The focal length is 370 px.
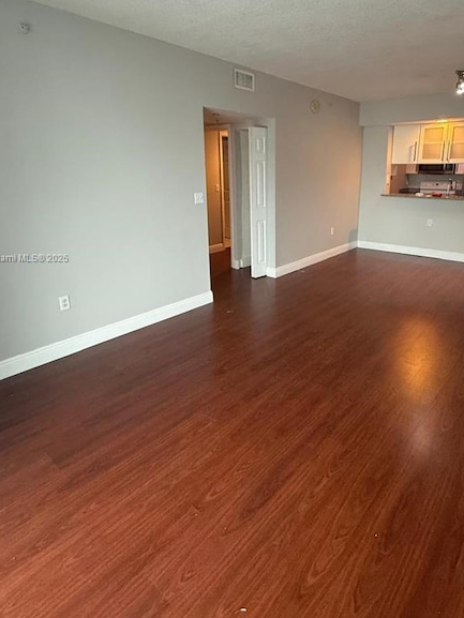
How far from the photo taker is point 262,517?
68.7 inches

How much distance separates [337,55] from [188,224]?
2202mm

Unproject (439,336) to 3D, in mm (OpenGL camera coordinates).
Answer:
(1874, -231, -3192)

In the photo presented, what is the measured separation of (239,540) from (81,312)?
7.25 feet

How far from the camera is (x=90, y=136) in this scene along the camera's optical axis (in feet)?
9.32

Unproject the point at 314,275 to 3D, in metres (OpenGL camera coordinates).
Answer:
(1.16, 0.49, -4.97)

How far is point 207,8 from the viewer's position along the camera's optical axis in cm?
229

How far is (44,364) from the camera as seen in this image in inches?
122

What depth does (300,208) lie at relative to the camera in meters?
4.99

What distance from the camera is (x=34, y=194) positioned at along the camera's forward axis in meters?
2.70

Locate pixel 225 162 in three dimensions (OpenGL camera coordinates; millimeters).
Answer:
(-89, 2474, -5897)

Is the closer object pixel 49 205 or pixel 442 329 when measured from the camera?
pixel 49 205

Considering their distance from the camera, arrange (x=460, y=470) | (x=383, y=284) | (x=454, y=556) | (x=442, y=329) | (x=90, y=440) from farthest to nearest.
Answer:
(x=383, y=284) > (x=442, y=329) > (x=90, y=440) > (x=460, y=470) > (x=454, y=556)

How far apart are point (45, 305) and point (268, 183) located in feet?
9.44

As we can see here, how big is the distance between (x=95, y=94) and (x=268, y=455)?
282cm

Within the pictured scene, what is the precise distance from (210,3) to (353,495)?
3009 millimetres

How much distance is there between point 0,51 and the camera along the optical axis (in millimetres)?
2331

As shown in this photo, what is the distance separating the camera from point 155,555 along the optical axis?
1.65 meters

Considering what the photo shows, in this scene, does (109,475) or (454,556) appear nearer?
(454,556)

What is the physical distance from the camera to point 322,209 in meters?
5.39

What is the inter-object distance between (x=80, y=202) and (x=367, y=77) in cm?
352

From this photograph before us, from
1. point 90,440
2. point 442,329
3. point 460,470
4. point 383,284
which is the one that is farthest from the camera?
point 383,284

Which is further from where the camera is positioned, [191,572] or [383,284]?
[383,284]
